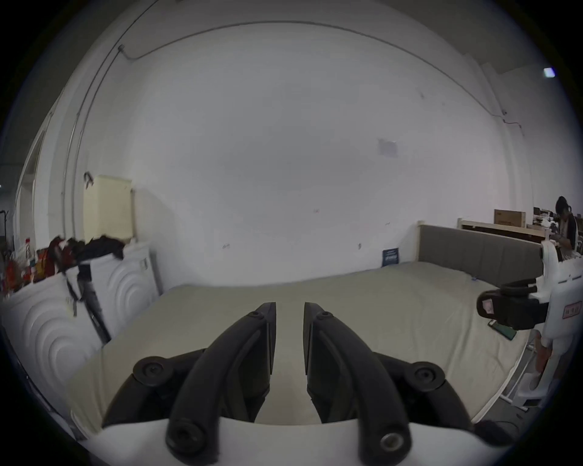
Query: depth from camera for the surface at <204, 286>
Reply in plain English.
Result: Depth: 105.5 centimetres.
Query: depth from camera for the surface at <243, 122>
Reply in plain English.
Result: Depth: 105.3 centimetres.
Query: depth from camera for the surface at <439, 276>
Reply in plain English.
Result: Depth: 83.4 centimetres.
